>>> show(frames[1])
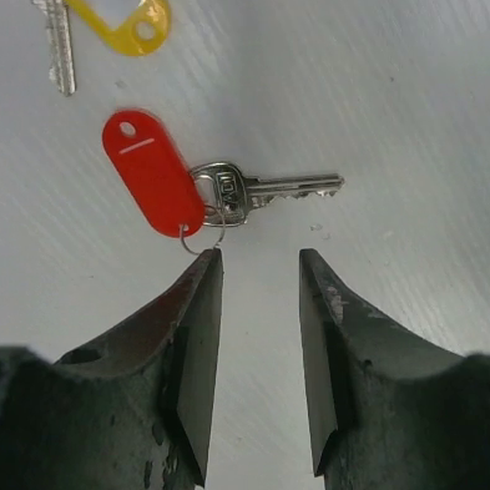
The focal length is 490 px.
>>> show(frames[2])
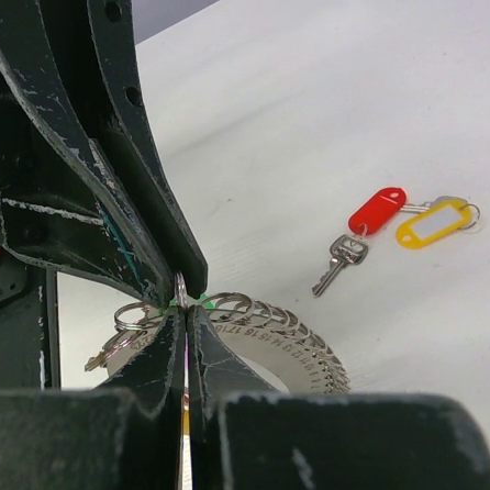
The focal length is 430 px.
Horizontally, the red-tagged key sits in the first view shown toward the left.
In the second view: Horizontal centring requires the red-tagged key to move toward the left.
